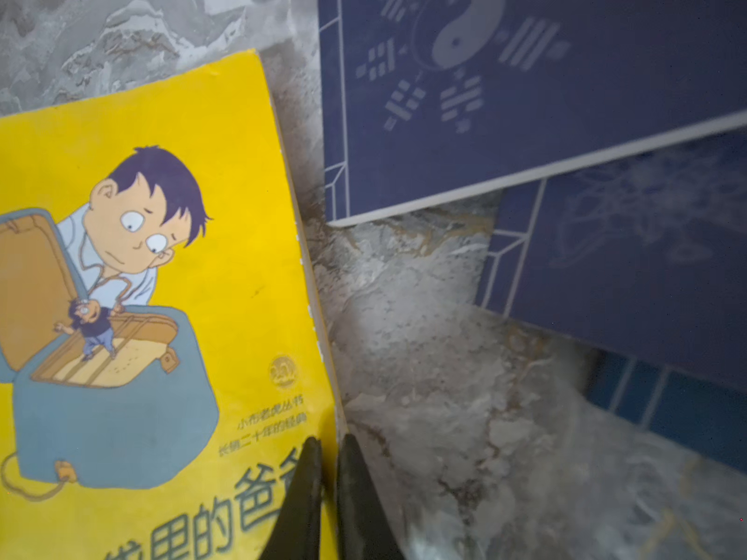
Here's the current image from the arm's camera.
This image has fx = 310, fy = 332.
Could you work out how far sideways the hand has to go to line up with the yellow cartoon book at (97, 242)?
left by 0.088 metres
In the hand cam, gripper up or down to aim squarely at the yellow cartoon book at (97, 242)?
up
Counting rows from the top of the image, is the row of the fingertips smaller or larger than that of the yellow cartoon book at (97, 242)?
larger
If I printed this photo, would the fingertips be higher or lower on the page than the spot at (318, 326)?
lower
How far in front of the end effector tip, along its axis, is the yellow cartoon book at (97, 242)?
0.046 metres
